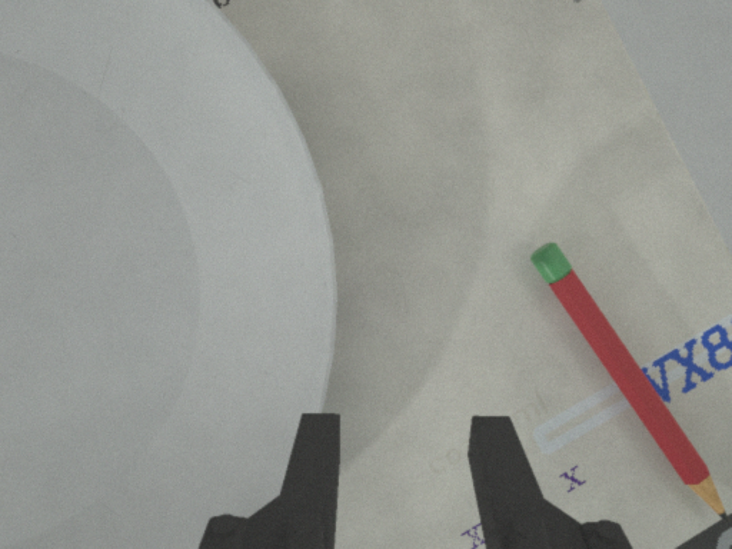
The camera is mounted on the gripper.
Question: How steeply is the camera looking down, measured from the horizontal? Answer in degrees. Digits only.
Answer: 84

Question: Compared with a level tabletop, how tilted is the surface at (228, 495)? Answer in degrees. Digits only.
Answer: 26

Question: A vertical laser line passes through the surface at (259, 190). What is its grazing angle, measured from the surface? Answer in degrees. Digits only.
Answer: 66

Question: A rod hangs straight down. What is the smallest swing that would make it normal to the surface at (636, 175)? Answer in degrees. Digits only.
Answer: 0

